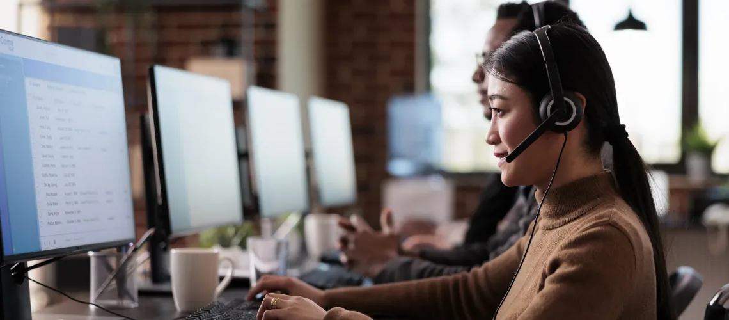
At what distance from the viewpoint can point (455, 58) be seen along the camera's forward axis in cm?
499

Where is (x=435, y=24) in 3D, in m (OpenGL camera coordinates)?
(0.47, 0.89, -4.97)

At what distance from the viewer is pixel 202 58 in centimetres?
378

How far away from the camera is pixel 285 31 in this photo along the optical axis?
4012 mm

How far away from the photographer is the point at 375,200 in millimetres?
4945

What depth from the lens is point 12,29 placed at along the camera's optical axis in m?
2.49

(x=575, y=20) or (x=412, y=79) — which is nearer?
(x=575, y=20)

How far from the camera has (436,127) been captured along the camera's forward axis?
482 cm

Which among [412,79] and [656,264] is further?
[412,79]

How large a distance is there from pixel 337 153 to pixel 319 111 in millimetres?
270

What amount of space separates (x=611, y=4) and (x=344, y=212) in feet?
6.92

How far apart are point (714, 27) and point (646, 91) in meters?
0.56

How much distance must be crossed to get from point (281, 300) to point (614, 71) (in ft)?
1.85

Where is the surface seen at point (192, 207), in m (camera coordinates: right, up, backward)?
(-0.34, -0.10, -1.52)

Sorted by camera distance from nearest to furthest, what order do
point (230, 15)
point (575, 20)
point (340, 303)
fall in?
point (340, 303) < point (575, 20) < point (230, 15)

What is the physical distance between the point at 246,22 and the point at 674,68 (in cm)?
262

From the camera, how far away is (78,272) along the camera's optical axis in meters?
1.85

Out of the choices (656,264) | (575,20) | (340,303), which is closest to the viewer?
(656,264)

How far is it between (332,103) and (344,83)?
2.24 m

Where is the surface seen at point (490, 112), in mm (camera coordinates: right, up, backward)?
(262, 98, -1579)

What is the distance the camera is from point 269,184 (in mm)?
1978

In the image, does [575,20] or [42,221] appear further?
[575,20]

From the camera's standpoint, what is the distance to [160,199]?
139 centimetres
